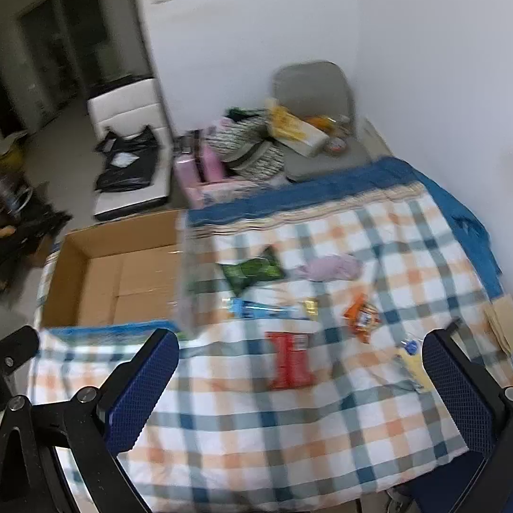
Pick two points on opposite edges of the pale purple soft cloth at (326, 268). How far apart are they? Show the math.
Actual size ≈ 14.0 cm
Edge pixels: (295, 270), (361, 266)
Apparent size = √((361 - 295)² + (270 - 266)²) = 66 px
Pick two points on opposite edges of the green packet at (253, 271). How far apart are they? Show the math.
Actual size ≈ 12.0 cm
Edge pixels: (226, 282), (279, 261)
Apparent size = √((279 - 226)² + (282 - 261)²) = 57 px
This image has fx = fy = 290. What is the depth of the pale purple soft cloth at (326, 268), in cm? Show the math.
Distance = focal length · actual size / apparent size = 290 · 14.0 / 66 = 61.5 cm
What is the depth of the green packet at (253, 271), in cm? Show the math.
Distance = focal length · actual size / apparent size = 290 · 12.0 / 57 = 61.1 cm
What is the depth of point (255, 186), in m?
1.360
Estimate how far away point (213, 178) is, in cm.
137.2
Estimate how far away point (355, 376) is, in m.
0.495
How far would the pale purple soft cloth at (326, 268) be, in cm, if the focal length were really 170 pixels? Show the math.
Distance = focal length · actual size / apparent size = 170 · 14.0 / 66 = 36.1 cm
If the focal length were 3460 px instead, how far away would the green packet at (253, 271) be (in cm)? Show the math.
Distance = focal length · actual size / apparent size = 3460 · 12.0 / 57 = 728.4 cm
